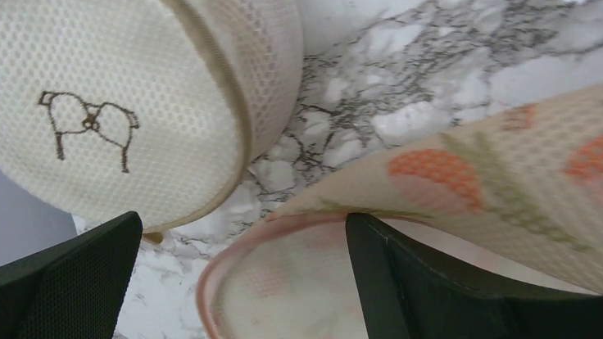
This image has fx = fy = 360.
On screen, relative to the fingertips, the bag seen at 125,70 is higher.
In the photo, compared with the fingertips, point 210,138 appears higher.
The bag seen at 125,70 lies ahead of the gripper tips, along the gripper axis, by 6.1 centimetres.
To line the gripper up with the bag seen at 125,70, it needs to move 5.5 centimetres left.
